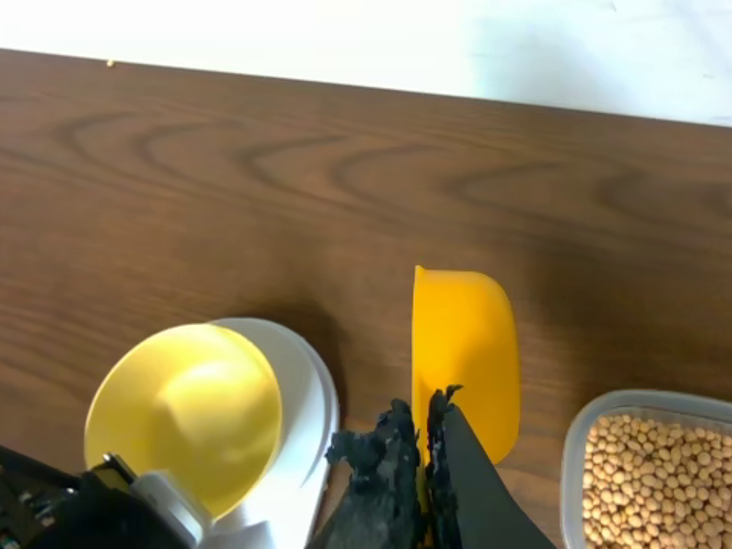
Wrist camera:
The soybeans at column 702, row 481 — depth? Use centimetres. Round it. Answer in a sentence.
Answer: The range from the camera to the soybeans at column 702, row 481 is 28 cm.
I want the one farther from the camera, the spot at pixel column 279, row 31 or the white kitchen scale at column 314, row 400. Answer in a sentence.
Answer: Of the spot at pixel column 279, row 31 and the white kitchen scale at column 314, row 400, the one with the larger depth is the spot at pixel column 279, row 31.
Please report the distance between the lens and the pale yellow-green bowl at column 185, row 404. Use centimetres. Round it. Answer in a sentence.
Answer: The pale yellow-green bowl at column 185, row 404 has a depth from the camera of 35 cm.
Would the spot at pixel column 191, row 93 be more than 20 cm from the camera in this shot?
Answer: Yes.
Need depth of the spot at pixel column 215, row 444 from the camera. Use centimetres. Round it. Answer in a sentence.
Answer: In this image, the depth of the spot at pixel column 215, row 444 is roughly 34 cm.
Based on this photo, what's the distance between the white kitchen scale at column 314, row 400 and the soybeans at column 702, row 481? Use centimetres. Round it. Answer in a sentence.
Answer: The actual distance between the white kitchen scale at column 314, row 400 and the soybeans at column 702, row 481 is close to 25 cm.
